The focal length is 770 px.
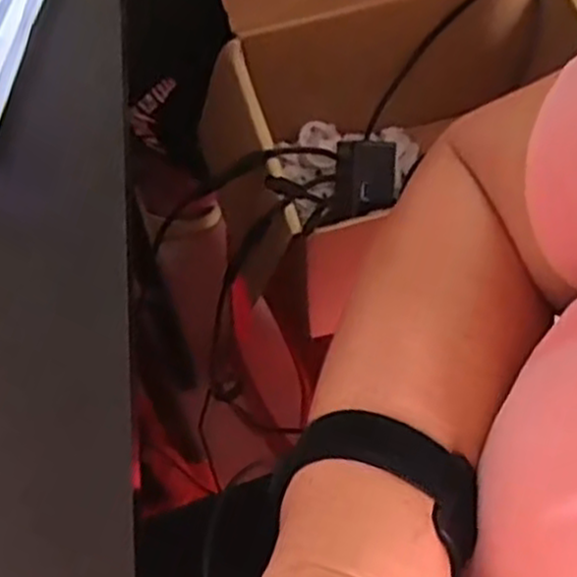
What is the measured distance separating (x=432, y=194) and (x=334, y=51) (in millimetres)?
404

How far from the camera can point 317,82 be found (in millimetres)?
720

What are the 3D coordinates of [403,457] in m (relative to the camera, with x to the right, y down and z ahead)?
(0.039, 0.058, 0.258)

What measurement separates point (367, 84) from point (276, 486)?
0.522 metres

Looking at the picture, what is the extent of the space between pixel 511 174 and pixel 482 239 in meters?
0.029

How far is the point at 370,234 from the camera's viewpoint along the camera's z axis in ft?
1.814

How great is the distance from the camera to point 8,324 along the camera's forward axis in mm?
338

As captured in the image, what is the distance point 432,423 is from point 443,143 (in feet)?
0.437

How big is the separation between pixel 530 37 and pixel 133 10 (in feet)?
1.638

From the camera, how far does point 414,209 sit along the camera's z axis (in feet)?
1.080

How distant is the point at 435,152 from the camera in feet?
1.134

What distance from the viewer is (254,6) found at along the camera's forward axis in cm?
69.9

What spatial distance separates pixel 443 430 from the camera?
0.883ft

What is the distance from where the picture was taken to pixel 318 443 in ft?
0.885

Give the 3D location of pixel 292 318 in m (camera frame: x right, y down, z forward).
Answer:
(0.004, 0.031, 0.726)

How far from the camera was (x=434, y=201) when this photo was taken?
1.074ft

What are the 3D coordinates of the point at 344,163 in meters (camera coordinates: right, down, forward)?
(0.045, -0.096, 0.648)
